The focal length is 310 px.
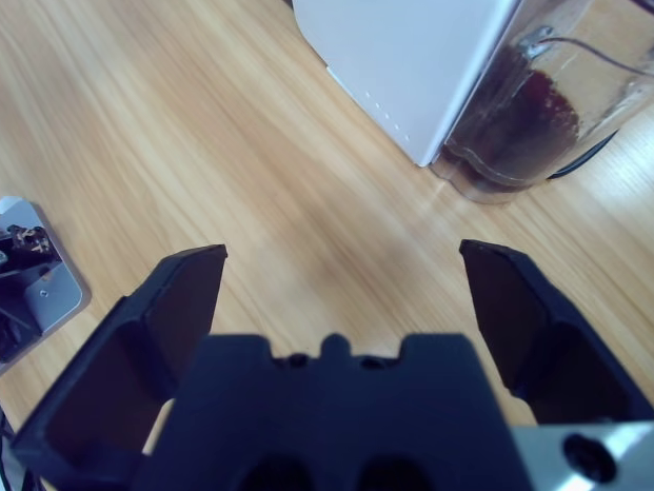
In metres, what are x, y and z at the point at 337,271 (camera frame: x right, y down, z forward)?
(0.008, 0.020, 0.244)

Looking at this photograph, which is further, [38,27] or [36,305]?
[38,27]

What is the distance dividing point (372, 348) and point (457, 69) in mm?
182

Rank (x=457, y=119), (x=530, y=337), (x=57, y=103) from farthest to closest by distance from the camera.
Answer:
(x=57, y=103) → (x=457, y=119) → (x=530, y=337)

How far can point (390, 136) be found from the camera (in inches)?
10.49

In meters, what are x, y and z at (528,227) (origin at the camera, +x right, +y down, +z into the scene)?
(0.159, -0.015, 0.244)

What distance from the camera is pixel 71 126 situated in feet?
0.927

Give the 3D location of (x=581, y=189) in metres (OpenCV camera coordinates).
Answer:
(0.206, -0.046, 0.249)

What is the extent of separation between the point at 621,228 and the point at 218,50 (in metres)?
0.373

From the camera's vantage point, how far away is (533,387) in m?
0.081

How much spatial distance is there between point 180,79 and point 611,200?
0.378 metres

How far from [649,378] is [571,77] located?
0.765 ft

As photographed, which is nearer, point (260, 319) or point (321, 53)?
point (260, 319)

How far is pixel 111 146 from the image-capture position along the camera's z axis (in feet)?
0.906

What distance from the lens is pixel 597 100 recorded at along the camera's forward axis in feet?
0.428

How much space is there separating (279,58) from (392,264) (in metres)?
0.209

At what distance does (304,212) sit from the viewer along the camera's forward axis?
0.255 metres

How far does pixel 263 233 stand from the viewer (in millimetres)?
253

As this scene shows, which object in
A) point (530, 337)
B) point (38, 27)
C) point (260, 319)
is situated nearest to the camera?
point (530, 337)

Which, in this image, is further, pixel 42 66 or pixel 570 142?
pixel 42 66

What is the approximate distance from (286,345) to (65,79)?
1.040 ft

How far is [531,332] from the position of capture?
0.078 meters

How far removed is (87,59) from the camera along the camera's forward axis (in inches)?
11.76
